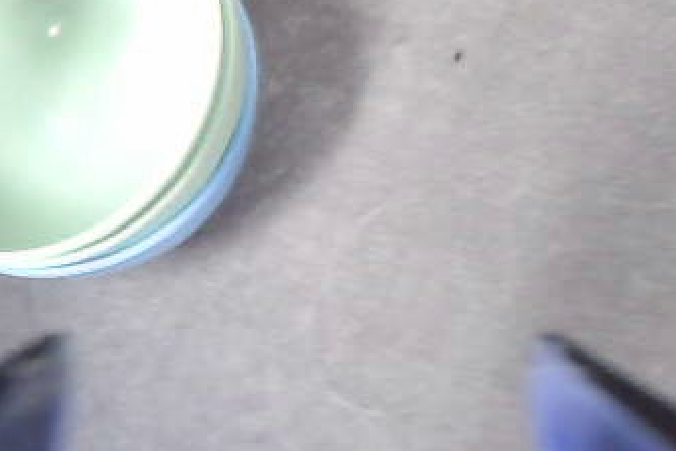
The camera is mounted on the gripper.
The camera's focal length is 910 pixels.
**Does the end effector need a leftward or rightward shift to align with the green bowl located at (15,120)?**
The answer is left.

**Is the green bowl located at (15,120) still farther away than 45 cm along the line the tool tip is pointing?**
No

